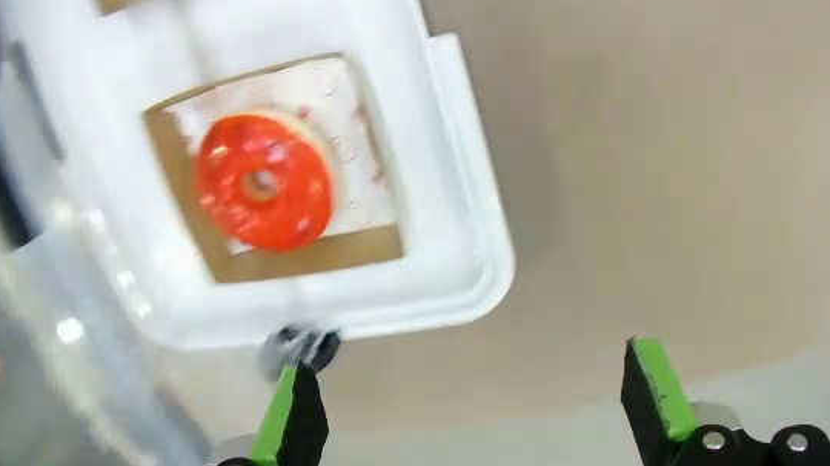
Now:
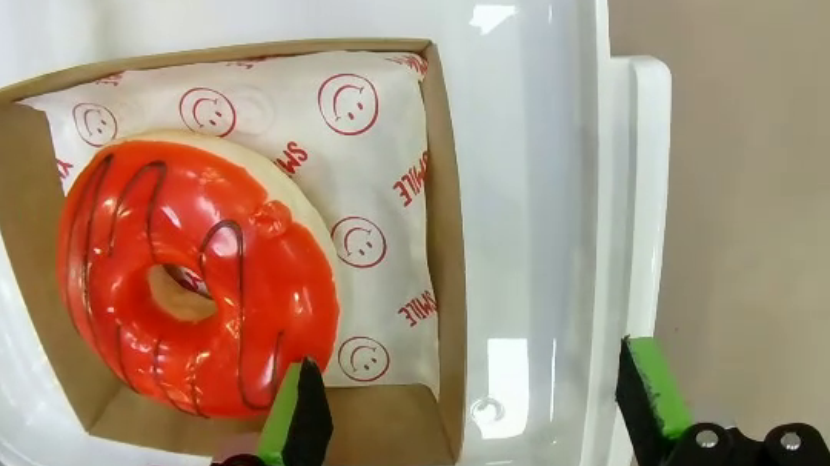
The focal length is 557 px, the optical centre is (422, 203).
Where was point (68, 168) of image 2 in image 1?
[191, 138]
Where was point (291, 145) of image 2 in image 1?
[301, 106]
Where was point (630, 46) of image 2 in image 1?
[453, 27]
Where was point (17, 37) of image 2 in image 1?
[152, 78]
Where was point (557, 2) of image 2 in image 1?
[403, 17]
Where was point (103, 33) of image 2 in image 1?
[201, 69]
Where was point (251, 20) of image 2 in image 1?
[271, 53]
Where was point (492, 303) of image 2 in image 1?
[414, 170]
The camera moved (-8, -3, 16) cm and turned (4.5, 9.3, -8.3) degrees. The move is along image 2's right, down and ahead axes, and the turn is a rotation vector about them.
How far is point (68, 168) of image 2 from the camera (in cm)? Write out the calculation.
Match in image 1: (191, 138)
Lens distortion: too large to triangulate
Estimated depth ≈ 16.3 cm
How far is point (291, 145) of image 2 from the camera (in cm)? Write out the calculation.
Match in image 1: (301, 106)
Lens distortion: small
Without the rotation = (301, 106) rotated by (-4.5, -9.3, 8.3) degrees = (217, 123)
Disparity in x = 217 − 291 = -74 px
Pixels from centre = 217 − 422 = -205 px
Depth = (focal length × move right − pixels from centre × move ahead) / disparity = (557 × (-8) − (-205) × 16) / (-74) = (-4456 − (-3280)) / (-74) = -1176 / (-74) = 15.9 cm
